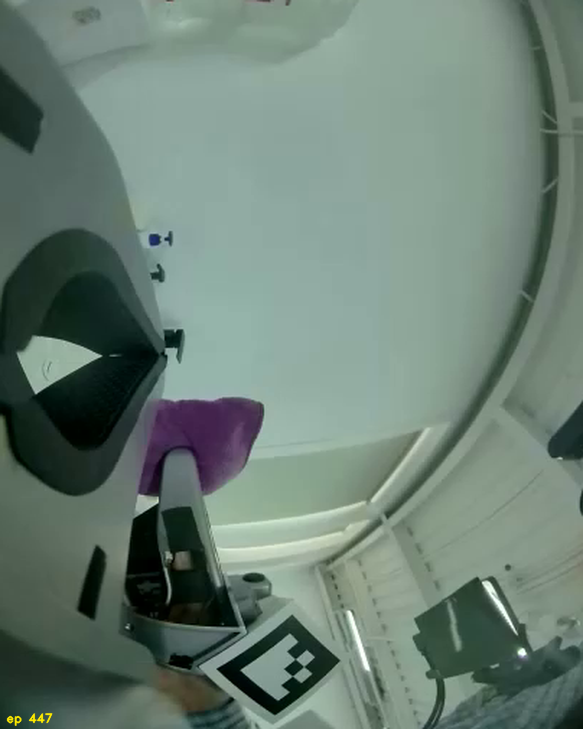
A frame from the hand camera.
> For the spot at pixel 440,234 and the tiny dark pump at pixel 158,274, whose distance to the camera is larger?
Between the spot at pixel 440,234 and the tiny dark pump at pixel 158,274, the greater distance from the camera belongs to the spot at pixel 440,234.
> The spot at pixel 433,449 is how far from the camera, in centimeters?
The spot at pixel 433,449 is at a depth of 153.9 centimetres.
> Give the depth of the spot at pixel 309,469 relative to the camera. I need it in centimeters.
Measured from the camera, the spot at pixel 309,469 is 149.1 centimetres away.
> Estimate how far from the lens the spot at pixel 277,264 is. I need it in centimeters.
From the lens, the spot at pixel 277,264 is about 59.9 centimetres away.
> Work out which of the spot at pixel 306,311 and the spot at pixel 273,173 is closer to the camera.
Looking at the spot at pixel 306,311 and the spot at pixel 273,173, the camera sits closer to the spot at pixel 273,173.
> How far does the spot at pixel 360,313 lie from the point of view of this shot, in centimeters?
The estimated depth of the spot at pixel 360,313 from the camera is 75.0 centimetres.
